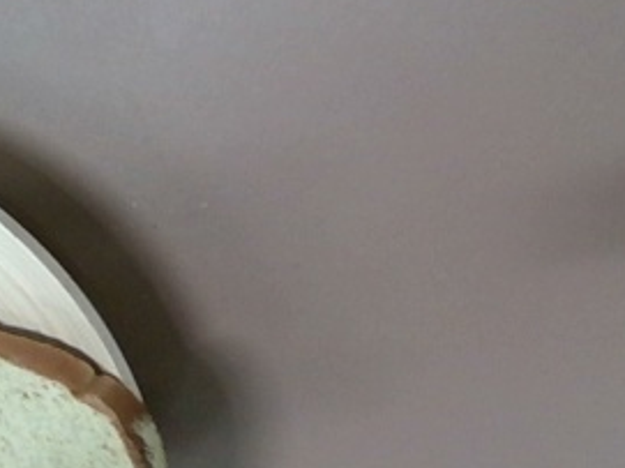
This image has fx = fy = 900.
Q1. how far apart the bread at (47, 453) and point (252, 436)
1. 10 centimeters
2. 21 centimeters
A1. 1. 10 centimeters

Q2. How far into the scene is point (464, 466), counting from the camera?
1. 41 centimeters
2. 60 centimeters
3. 89 centimeters
4. 28 centimeters
A2. 1. 41 centimeters

Q3. Can you see whether point (464, 28) or the bread at (47, 453) is farther from the camera?
1. point (464, 28)
2. the bread at (47, 453)
A3. 2. the bread at (47, 453)

Q4. distance camera point (605, 61)
1. 33 centimeters
2. 200 centimeters
3. 60 centimeters
4. 109 centimeters
A4. 1. 33 centimeters

Q5. Judging from the image, how far is point (464, 28) from point (282, 38)?
1. 7 centimeters
2. 13 centimeters
A5. 1. 7 centimeters

